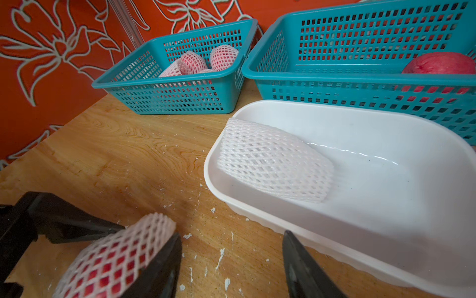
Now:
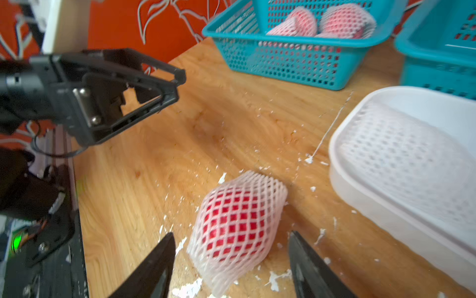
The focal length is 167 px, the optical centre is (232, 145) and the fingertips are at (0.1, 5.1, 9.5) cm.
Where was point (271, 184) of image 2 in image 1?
[152, 223]
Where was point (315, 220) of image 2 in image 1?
[216, 242]
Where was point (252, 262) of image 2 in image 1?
out of view
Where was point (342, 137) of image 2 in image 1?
[217, 155]
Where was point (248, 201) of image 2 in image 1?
[125, 253]
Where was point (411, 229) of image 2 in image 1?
[274, 225]
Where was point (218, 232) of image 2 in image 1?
out of view
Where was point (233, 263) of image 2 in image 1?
out of view
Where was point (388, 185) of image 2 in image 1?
[259, 186]
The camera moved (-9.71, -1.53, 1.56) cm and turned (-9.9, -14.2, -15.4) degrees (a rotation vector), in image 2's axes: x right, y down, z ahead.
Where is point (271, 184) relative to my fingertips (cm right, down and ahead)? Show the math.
In image 1: (152, 223)
Lens distortion: small
With the camera's turn undone = (152, 223) rotated by (9.9, 14.2, 15.4) degrees = (189, 170)
Parallax in x = 189 - 271 = -82 px
Pixels from centre = 189 - 232 = -43 px
Depth = (focal length * move right - pixels from centre * move ahead) / parallax = (167 * (-9.71) - (-43) * 1.56) / (-82) = (-1621.57 - (-67.08)) / (-82) = -1554.49 / (-82) = 19.0 cm
Right of the camera ~ 4.4 cm
Down from the camera ~ 4.1 cm
Offset = (right, down, depth) - fingertips = (4.4, 4.1, 19.0) - (0.1, 5.1, 9.5) = (4.3, -1.0, 9.5) cm
Between the fingers? no
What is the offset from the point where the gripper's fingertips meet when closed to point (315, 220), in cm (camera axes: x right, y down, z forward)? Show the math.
In image 1: (216, 242)
Lens distortion: small
With the camera's turn undone = (216, 242) rotated by (9.9, 14.2, 15.4) degrees = (237, 204)
Parallax in x = 237 - 315 = -78 px
Pixels from centre = 237 - 232 = 5 px
Depth = (focal length * move right - pixels from centre * move ahead) / parallax = (167 * (-9.71) - 5 * 1.56) / (-78) = (-1621.57 - 7.8) / (-78) = -1629.37 / (-78) = 20.9 cm
Right of the camera ~ 10.4 cm
Down from the camera ~ 8.8 cm
Offset = (right, down, depth) - fingertips = (10.4, 8.8, 20.9) - (0.1, 5.1, 9.5) = (10.3, 3.7, 11.4) cm
Between the fingers? no
